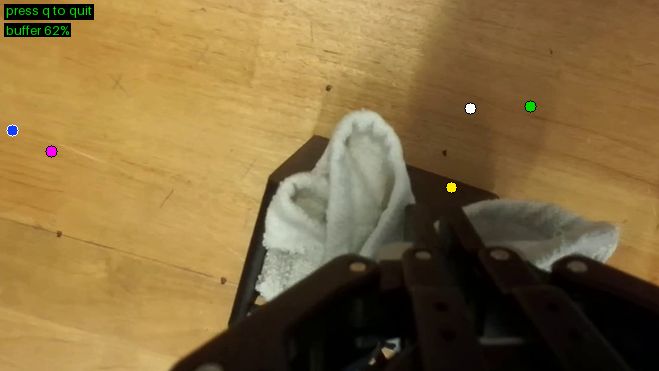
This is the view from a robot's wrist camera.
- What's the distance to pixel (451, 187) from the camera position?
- 30.4 cm
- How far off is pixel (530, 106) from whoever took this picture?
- 30.4 cm
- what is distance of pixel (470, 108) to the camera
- 31.0 cm
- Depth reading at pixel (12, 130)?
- 35.6 cm
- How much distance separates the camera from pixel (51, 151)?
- 35.6 cm
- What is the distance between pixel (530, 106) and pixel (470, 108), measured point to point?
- 3.9 cm
